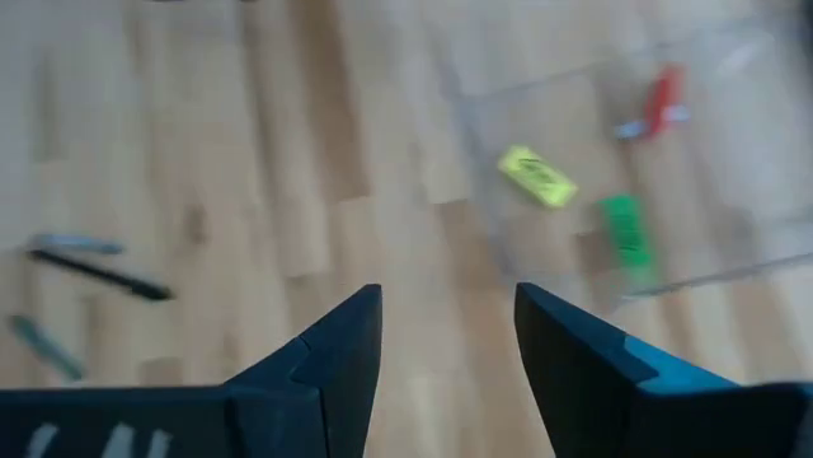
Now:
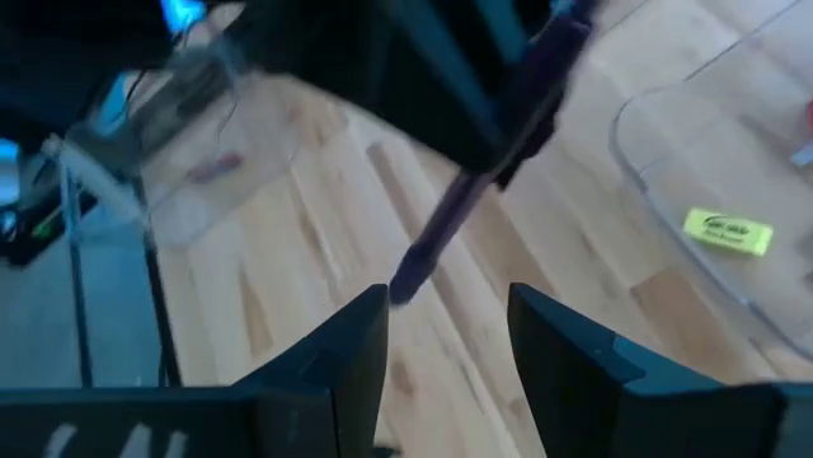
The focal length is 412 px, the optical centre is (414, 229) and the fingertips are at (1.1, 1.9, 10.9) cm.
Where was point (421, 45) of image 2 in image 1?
out of view
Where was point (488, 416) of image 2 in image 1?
[270, 285]
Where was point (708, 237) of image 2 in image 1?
[517, 177]
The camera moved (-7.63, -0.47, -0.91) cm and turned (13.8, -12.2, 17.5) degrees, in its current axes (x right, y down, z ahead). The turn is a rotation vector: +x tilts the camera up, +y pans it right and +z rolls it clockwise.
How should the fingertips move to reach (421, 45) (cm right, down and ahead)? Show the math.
Same point in image 1: out of view, so can't triangulate
Estimated depth ≈ 9.4 cm
Right of the camera = (x - centre x) * depth / focal length = (421 - 414) * 9.4 / 412 = 0.2 cm
Down from the camera = (y - centre y) * depth / focal length = (45 - 229) * 9.4 / 412 = -4.2 cm
Offset = (right, down, depth) - fingertips = (0.2, -4.2, 9.4) - (1.1, 1.9, 10.9) = (-0.9, -6.1, -1.5) cm
Between the fingers? no
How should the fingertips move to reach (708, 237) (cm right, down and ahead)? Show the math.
Same point in image 1: (517, 177)
Lens distortion: small
Corrected for the turn = (517, 177) rotated by (-13.8, 12.2, -17.5) degrees = (607, 231)
Shift in x = 607 - 708 = -101 px
Pixels from centre = 607 - 414 = 193 px
Depth = (focal length * move right - pixels from centre * move ahead) / shift = (412 * (-7.63) - 193 * (-0.91)) / (-101) = (-3143.56 - (-175.63)) / (-101) = -2967.93 / (-101) = 29.4 cm
Right of the camera ≈ 21.2 cm
Down from the camera ≈ 0.6 cm
Offset = (right, down, depth) - fingertips = (21.2, 0.6, 29.4) - (1.1, 1.9, 10.9) = (20.1, -1.3, 18.5) cm
Between the fingers? no
